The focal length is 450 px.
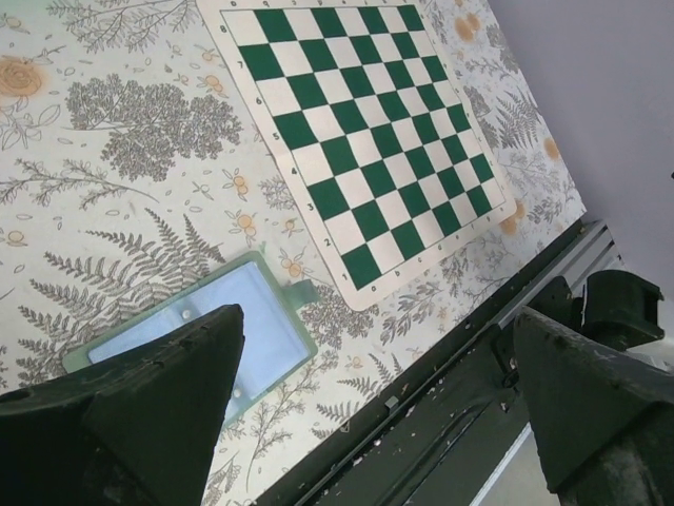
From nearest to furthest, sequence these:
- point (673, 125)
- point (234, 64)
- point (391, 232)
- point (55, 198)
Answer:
point (55, 198) < point (234, 64) < point (391, 232) < point (673, 125)

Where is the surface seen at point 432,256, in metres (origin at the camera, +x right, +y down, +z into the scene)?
(0.109, 0.004, 0.508)

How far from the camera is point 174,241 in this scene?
0.363m

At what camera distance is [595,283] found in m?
0.485

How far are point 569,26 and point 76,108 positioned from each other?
0.692m

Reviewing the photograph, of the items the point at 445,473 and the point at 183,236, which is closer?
the point at 183,236

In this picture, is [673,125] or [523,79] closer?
[673,125]

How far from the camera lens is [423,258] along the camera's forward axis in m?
0.500

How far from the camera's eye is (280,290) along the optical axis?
0.394 metres

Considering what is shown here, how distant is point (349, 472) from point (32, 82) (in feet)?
1.264

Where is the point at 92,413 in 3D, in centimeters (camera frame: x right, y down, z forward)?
(-3.9, 2.6, 7.6)

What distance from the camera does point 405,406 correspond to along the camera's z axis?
43.9cm

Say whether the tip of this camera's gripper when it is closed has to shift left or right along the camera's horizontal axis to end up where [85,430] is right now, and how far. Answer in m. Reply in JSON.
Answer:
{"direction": "left", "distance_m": 0.052}

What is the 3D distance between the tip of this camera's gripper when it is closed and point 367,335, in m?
0.293

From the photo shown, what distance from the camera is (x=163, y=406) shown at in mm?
99

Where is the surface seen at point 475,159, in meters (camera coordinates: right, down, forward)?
(0.189, -0.126, 0.600)

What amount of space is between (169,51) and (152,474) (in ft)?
1.287

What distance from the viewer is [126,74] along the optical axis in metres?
0.379

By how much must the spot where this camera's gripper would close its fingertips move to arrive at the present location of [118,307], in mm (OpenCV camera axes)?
(-164, 18, 182)

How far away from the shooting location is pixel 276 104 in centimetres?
44.7

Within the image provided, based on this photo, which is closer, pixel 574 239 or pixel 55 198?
pixel 55 198

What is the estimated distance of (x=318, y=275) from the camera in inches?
16.71

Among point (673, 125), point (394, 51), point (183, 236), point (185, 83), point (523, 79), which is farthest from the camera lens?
point (523, 79)

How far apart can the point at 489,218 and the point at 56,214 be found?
0.469m

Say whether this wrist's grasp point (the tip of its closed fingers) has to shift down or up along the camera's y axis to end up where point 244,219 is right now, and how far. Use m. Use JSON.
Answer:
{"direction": "up", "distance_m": 0.049}

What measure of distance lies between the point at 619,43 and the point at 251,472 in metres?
0.745

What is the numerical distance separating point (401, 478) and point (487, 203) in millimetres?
355
